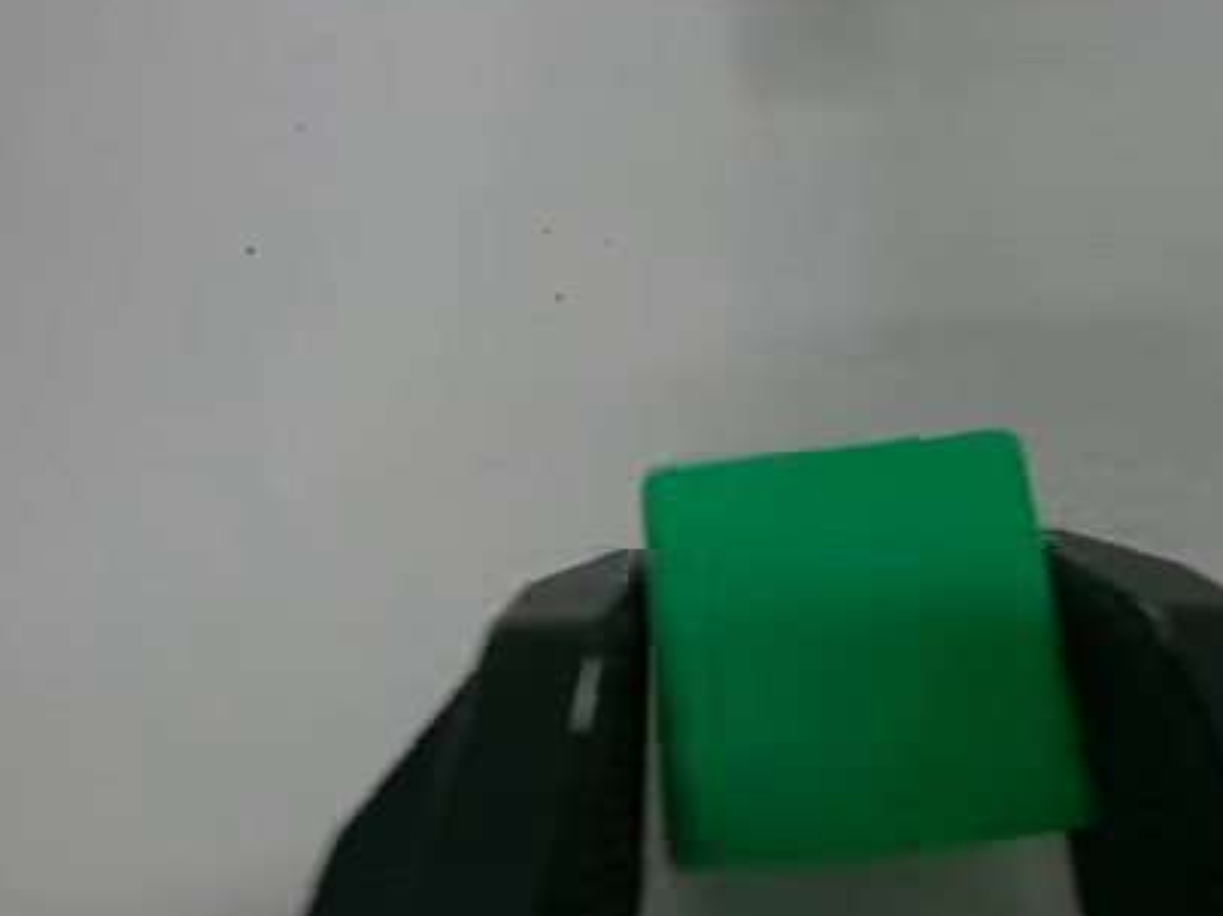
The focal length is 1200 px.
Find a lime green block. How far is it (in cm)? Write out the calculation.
Position in the image: (863, 690)
Edges: (838, 451), (884, 855)
Size in pixels = √((884 - 838)² + (855 - 451)²) = 407 px
True size ≈ 2.8 cm
Distance = focal length · true size / size in pixels = 1200 · 2.8 / 407 = 8.3 cm
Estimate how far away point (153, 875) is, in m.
0.103
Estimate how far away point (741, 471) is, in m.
0.087
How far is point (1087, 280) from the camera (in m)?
0.116
